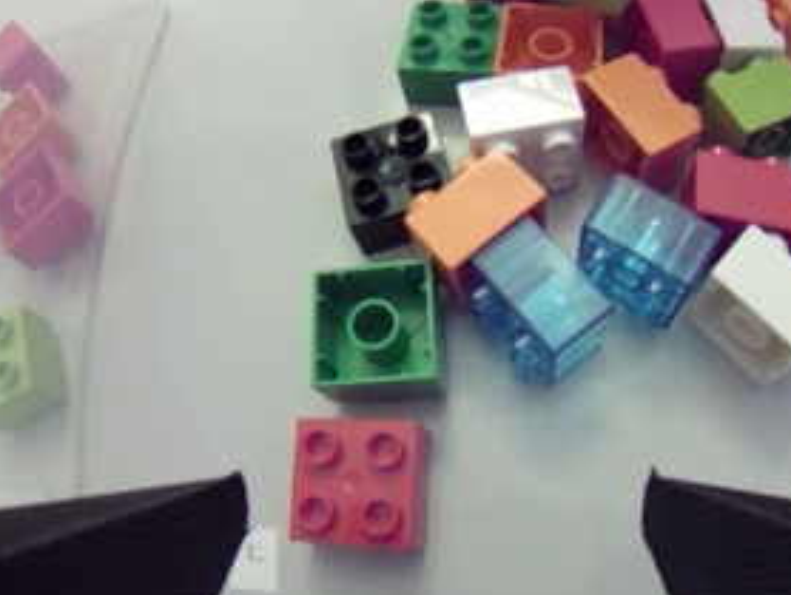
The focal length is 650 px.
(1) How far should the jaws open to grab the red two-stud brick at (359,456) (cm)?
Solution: Something like 3.3 centimetres.
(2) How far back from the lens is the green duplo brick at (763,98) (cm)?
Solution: Approximately 15.9 centimetres.
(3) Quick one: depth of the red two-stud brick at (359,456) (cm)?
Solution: Depth: 15.4 centimetres.
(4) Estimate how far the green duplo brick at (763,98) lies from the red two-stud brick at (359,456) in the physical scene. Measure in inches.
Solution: My estimate is 5.8 inches.
